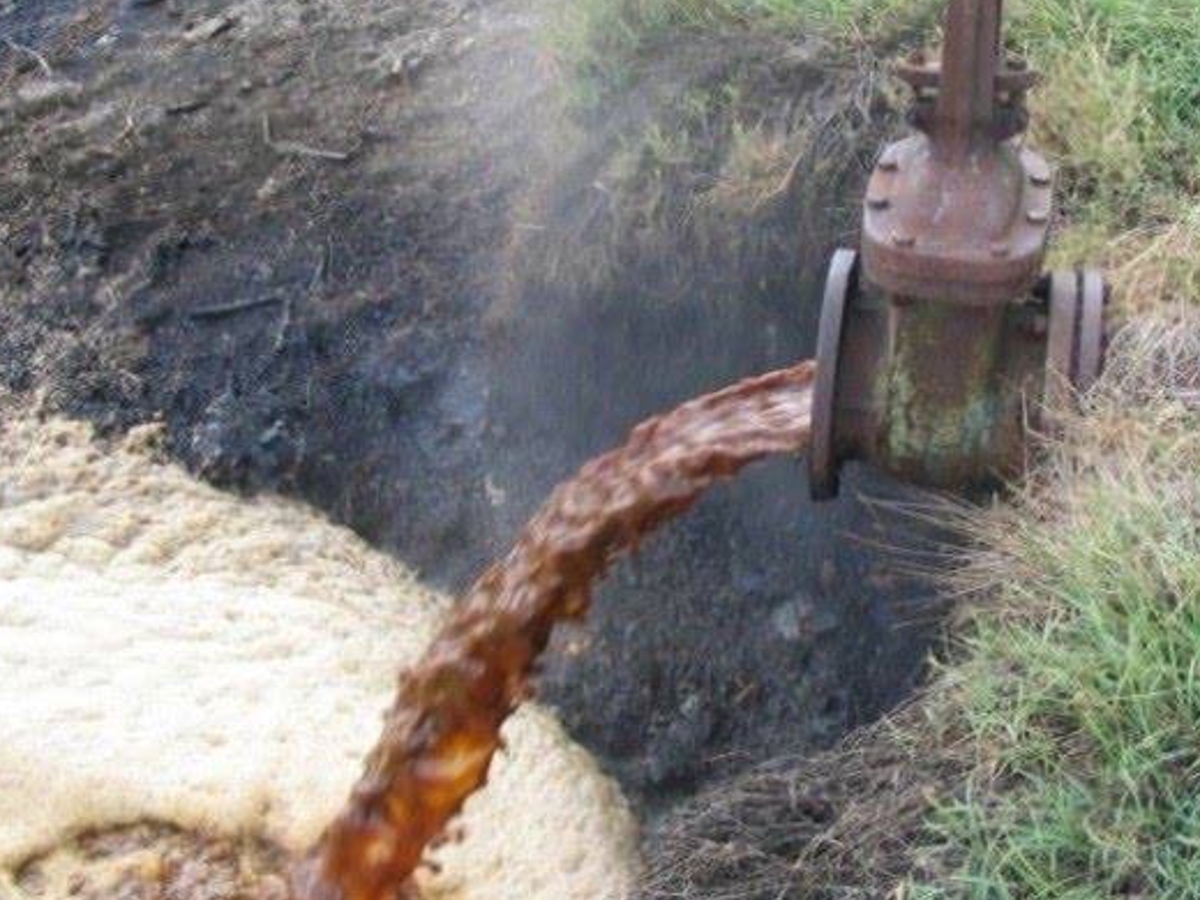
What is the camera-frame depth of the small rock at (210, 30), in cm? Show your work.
Edges: (183, 41), (238, 17)
Physical size parallel to the image plane ≈ 19.8 cm
Apparent size = sqrt((238 - 183)^2 + (41 - 17)^2) = 60 px
Focal length ≈ 1840 px
Distance = focal length * physical size / apparent size = 1840 * 19.8 / 60 = 607.2 cm
